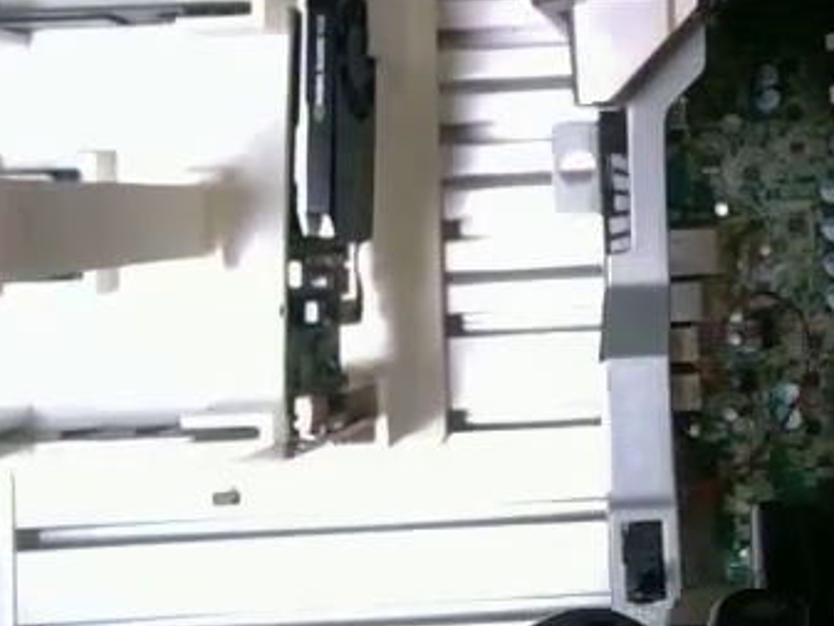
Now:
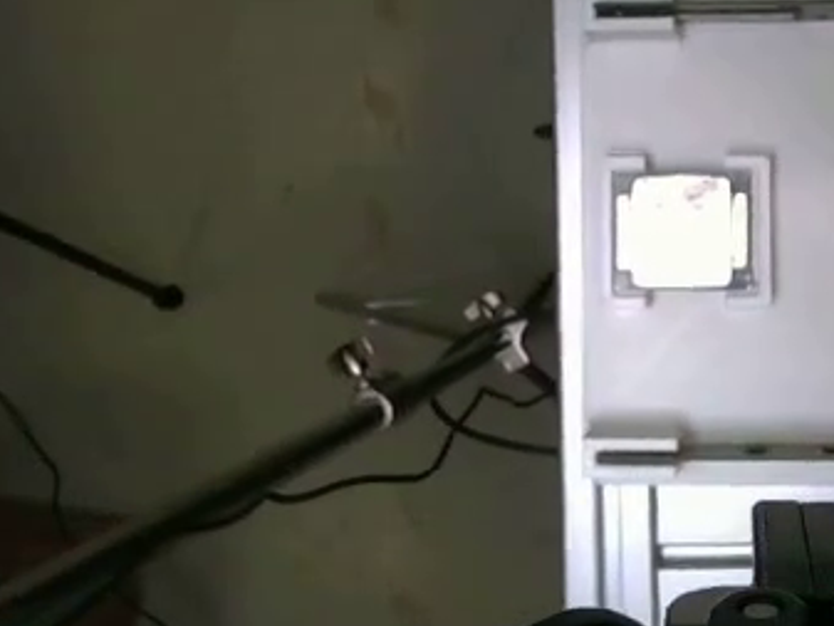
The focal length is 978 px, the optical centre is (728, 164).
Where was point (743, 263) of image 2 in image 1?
hidden
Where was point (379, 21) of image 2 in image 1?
hidden
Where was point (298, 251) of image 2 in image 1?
hidden
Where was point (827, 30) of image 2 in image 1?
[162, 38]
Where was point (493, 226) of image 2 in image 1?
hidden
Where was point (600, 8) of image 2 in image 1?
out of view
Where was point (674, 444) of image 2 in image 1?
out of view
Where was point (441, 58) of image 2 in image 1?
hidden
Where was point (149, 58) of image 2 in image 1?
out of view
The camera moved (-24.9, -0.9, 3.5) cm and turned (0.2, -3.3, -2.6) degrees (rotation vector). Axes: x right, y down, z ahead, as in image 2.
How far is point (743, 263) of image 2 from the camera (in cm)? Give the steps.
In image 1: hidden, so can't triangulate
Depth ≈ 37.0 cm
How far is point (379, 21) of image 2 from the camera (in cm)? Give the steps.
In image 1: hidden, so can't triangulate
Depth ≈ 128.6 cm
